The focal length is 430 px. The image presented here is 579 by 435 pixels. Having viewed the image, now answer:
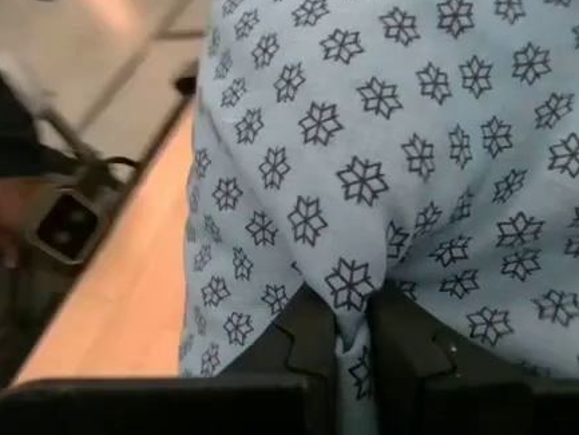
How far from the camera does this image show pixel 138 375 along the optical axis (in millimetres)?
238

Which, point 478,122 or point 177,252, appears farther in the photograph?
point 177,252

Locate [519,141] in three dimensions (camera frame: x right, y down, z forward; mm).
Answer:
(51, -17, 95)

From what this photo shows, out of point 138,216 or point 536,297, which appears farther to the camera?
point 138,216

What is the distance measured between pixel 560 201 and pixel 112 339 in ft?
0.801

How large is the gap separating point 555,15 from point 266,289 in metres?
0.090

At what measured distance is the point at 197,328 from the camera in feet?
0.382

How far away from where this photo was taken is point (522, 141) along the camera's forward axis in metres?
0.095

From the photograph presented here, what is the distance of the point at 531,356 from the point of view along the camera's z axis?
9.2cm

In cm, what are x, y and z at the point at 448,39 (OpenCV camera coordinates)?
(3.5, -3.9, 9.3)

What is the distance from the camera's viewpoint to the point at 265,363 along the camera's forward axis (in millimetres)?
62

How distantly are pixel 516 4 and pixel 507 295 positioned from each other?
64 millimetres

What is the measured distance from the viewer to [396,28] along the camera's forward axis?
9.3cm

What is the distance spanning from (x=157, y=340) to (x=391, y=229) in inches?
7.79

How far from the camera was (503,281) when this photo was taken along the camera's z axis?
9.7 cm

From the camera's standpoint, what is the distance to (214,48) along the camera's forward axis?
0.372ft

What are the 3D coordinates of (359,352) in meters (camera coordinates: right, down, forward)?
(0.013, 0.026, 0.082)

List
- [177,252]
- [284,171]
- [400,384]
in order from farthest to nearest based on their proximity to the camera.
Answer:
[177,252]
[284,171]
[400,384]

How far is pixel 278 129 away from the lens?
95mm

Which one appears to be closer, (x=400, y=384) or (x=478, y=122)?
(x=400, y=384)

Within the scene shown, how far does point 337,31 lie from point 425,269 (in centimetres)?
5.7

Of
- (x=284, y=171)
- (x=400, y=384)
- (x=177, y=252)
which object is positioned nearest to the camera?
(x=400, y=384)
